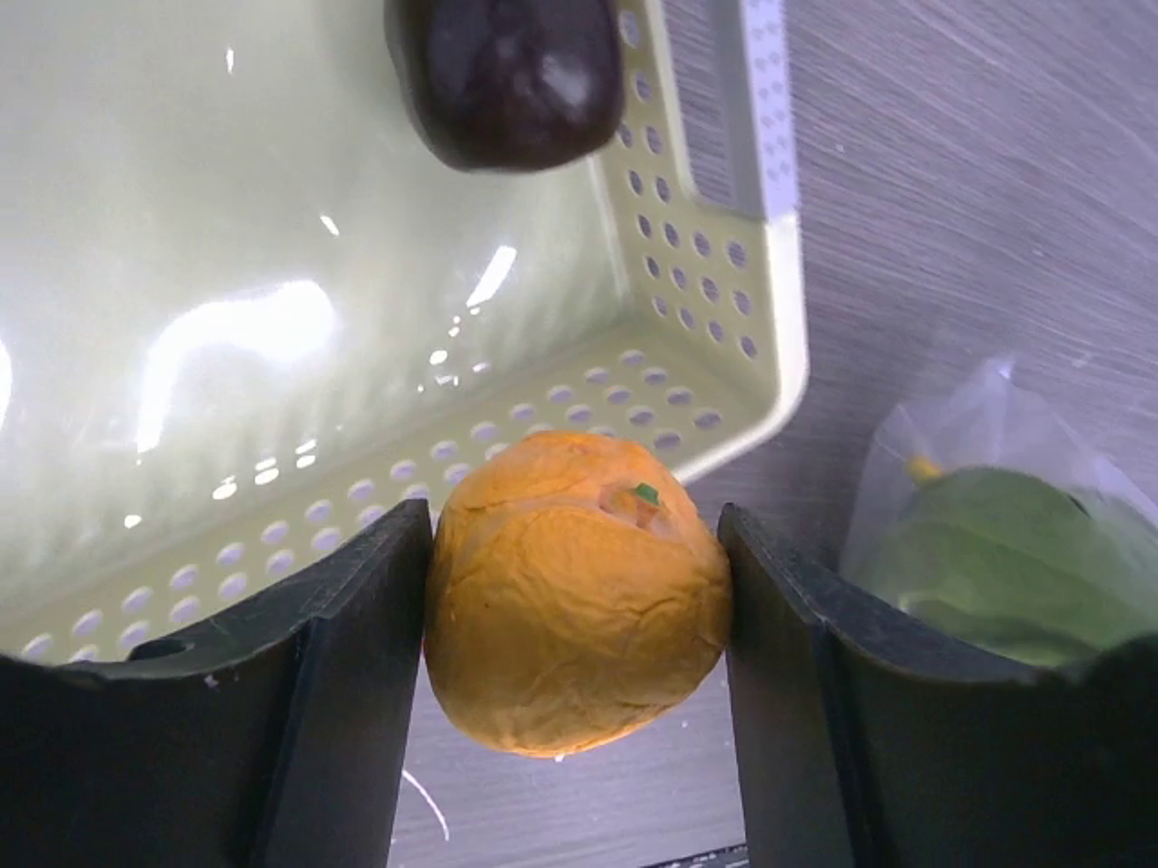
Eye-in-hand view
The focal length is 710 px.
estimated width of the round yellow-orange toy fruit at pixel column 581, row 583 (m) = 0.054
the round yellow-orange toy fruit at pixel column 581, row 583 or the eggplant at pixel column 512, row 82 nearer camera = round yellow-orange toy fruit
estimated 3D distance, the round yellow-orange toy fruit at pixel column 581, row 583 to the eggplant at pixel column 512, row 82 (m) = 0.123
